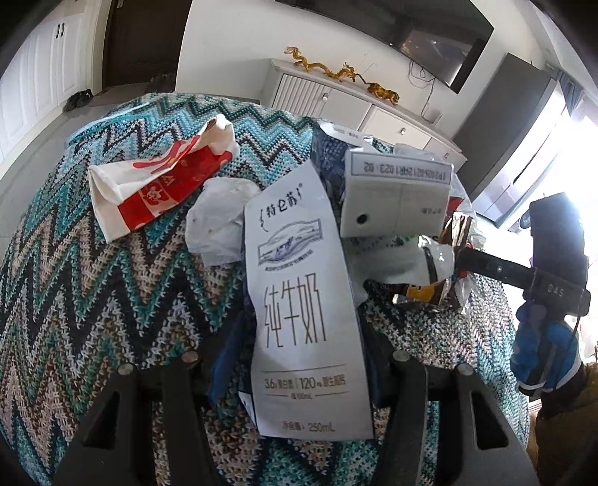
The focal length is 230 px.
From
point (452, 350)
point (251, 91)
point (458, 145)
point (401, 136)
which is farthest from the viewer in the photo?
point (458, 145)

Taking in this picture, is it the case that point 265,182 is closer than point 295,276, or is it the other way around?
point 295,276

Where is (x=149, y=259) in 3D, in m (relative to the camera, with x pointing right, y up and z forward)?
(-0.091, -0.005, 0.121)

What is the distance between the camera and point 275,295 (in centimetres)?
10.5

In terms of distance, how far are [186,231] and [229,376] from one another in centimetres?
8.0

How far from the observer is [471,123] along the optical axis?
1439 millimetres

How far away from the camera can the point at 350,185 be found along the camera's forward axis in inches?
3.22

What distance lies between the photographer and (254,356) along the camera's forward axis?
100mm

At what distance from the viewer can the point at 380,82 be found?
48.53 inches

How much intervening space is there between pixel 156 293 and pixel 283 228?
8.2 cm

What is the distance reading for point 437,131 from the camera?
1.444 m

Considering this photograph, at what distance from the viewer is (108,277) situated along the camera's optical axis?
0.341 ft

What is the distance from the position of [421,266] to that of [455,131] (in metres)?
2.423

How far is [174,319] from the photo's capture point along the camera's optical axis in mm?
109

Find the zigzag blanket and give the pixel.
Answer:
(93,291)

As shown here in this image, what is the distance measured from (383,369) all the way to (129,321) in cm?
12.7

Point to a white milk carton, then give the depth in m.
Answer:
(302, 299), 0.097 m

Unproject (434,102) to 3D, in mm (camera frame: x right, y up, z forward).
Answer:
(1171, 1261, 1364)

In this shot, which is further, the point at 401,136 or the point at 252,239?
the point at 401,136
